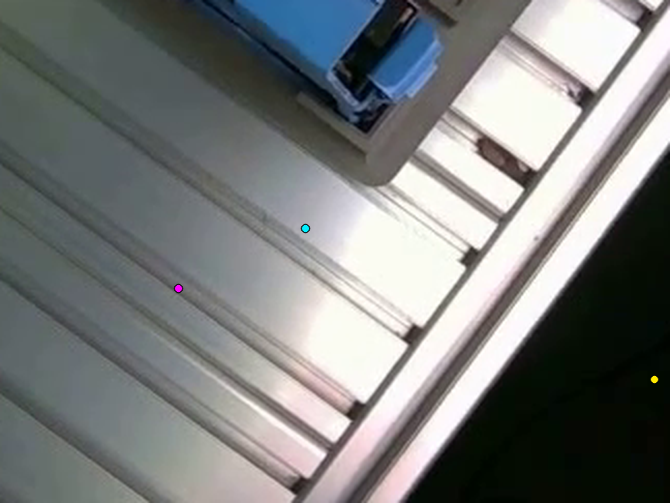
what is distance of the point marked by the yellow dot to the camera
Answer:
45.3 inches
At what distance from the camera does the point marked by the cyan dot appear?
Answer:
13.3 inches
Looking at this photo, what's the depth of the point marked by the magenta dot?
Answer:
13.4 inches
